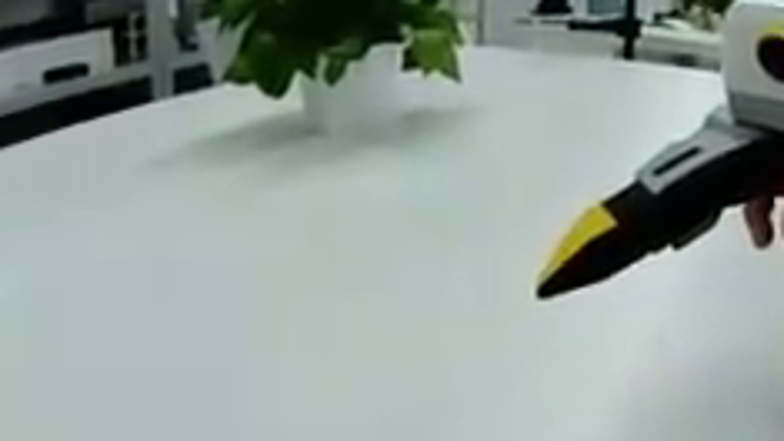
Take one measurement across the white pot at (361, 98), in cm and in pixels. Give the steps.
Physical size ≈ 14.5 cm
Edge pixels: (307, 118), (402, 77)
Size in pixels = √((402 − 307)² + (118 − 77)²) = 103 px
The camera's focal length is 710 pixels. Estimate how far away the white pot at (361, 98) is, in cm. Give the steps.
Distance from the camera = focal length × physical size / size in pixels = 710 × 14.5 / 103 = 100.0 cm
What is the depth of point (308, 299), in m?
0.486
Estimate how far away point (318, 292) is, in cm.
49.9
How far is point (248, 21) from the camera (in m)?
0.829
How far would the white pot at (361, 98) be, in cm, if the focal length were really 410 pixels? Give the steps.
Distance from the camera = focal length × physical size / size in pixels = 410 × 14.5 / 103 = 57.7 cm
